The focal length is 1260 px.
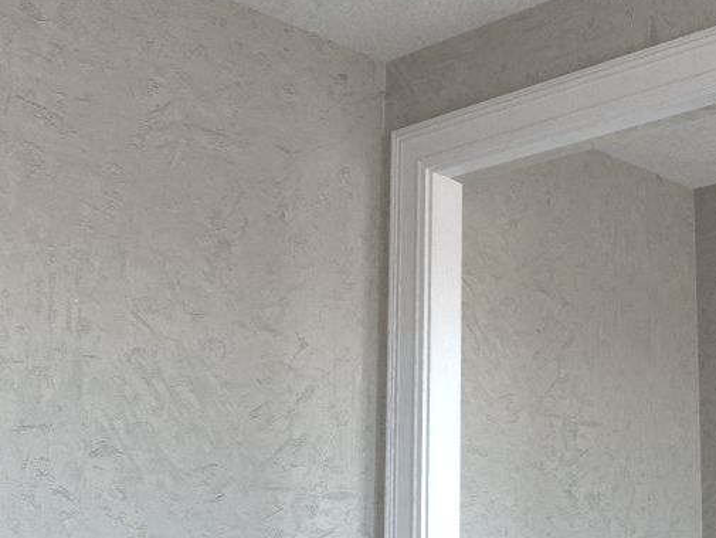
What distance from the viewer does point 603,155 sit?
6323 mm

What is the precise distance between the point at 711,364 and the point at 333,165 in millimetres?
2658

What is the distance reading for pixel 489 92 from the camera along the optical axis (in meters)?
4.85

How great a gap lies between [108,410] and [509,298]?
211 centimetres

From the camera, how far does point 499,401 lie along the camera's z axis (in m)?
5.50

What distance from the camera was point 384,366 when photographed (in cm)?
502

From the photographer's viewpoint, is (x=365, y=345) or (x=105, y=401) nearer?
(x=105, y=401)

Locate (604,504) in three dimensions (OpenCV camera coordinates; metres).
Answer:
(1.18, 1.13, 5.89)

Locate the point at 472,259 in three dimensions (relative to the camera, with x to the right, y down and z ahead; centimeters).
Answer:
(51, -4, 552)

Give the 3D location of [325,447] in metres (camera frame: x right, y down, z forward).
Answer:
(-0.12, 0.68, 4.78)

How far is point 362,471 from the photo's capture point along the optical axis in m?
4.89

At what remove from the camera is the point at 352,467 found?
486 centimetres

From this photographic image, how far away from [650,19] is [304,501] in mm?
2138

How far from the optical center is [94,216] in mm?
4282

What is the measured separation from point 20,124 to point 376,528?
199cm

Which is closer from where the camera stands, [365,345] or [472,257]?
[365,345]

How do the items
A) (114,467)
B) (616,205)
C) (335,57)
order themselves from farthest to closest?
(616,205)
(335,57)
(114,467)

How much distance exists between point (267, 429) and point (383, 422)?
1.83 feet

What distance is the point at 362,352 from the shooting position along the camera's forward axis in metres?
4.99

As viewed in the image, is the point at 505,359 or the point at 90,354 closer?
the point at 90,354

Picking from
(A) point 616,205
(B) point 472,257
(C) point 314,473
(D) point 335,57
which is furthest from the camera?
(A) point 616,205

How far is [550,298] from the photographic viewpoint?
585 cm

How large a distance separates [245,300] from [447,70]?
1.25 meters
